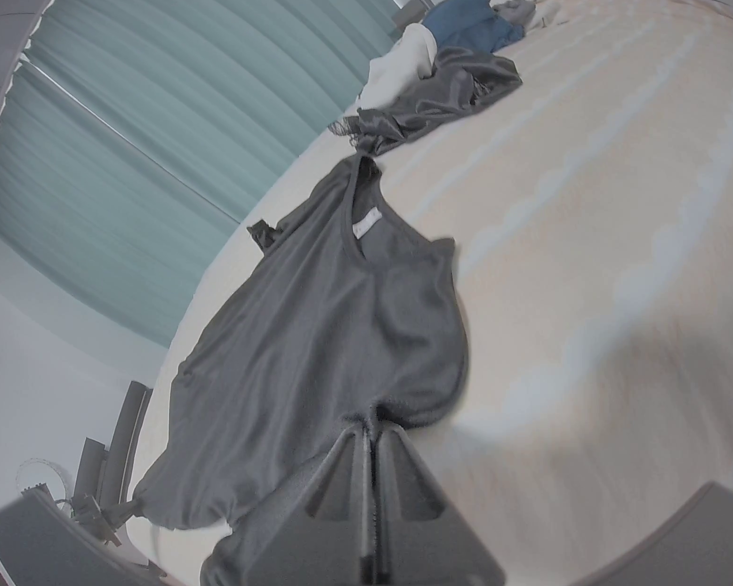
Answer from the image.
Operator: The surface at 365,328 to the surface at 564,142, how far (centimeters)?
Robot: The distance is about 18.3 centimeters.
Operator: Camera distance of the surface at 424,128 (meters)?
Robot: Looks like 0.251 meters.
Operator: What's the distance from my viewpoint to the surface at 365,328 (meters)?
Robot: The surface at 365,328 sits about 0.145 meters away.
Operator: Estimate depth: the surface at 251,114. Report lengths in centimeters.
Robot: 116.3 centimeters.
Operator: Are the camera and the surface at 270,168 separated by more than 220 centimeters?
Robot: No.
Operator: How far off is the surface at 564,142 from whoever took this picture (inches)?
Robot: Its depth is about 4.7 inches.
